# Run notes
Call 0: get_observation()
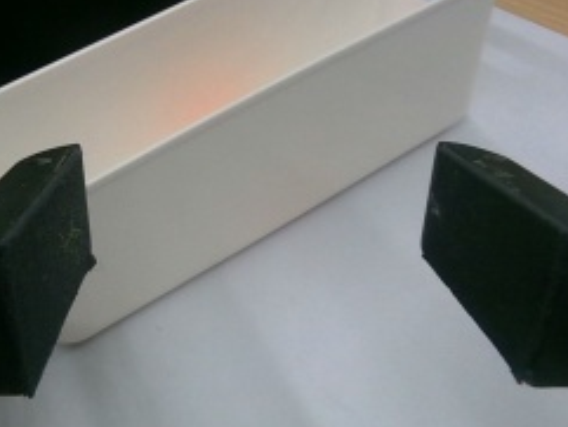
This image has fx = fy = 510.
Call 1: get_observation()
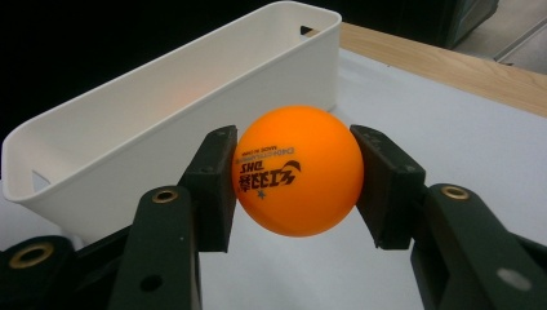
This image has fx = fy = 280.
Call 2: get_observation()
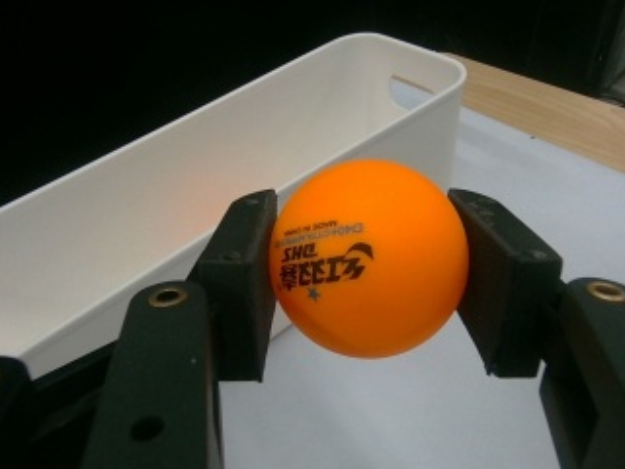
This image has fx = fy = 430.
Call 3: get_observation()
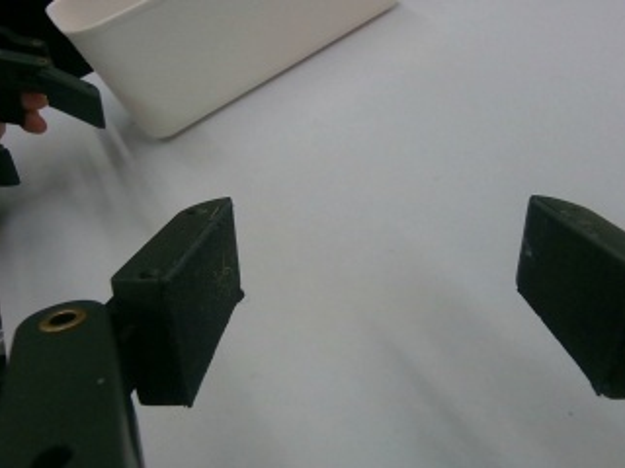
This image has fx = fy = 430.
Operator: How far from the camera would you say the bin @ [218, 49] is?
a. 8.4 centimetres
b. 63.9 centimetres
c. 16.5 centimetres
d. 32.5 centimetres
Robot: d
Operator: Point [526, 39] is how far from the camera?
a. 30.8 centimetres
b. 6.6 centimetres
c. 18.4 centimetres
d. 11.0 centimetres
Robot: a
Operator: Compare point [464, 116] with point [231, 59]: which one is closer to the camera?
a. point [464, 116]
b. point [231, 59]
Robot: a
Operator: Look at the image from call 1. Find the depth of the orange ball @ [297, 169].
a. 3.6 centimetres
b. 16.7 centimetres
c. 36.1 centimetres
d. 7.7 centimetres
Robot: d
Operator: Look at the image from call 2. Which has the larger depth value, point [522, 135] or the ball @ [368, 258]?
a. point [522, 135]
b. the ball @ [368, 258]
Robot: a
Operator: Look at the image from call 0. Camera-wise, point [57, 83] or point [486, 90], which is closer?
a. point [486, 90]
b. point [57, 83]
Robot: b
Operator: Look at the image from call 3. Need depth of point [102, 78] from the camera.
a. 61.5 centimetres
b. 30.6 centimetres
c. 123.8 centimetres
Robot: b
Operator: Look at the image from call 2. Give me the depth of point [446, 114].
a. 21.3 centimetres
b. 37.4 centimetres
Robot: a
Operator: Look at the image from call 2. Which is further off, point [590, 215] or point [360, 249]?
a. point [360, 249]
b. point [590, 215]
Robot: b
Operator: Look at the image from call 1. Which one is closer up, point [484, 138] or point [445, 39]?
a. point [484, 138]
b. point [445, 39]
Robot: a
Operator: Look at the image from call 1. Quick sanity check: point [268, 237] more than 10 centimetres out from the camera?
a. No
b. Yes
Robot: b
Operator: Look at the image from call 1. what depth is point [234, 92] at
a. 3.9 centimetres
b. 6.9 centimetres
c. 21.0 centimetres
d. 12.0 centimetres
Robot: c
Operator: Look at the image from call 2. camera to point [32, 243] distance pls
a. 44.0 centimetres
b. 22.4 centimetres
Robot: b
